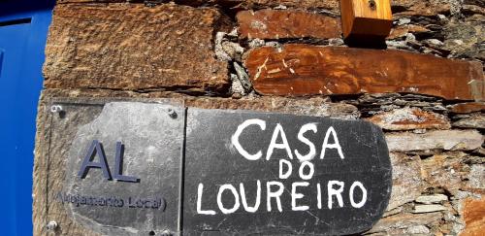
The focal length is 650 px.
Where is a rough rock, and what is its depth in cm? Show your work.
Location: (135, 49)
Opposite edges: (46, 47), (226, 64)
Span in the image = √((226 − 46)² + (64 − 47)²) = 181 px
Physical span ≈ 27.0 cm
Distance from the camera = focal length × physical span / span in the image = 650 × 27.0 / 181 = 97.0 cm
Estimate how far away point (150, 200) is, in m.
0.927
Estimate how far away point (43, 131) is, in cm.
94.1
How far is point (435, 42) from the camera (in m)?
1.117
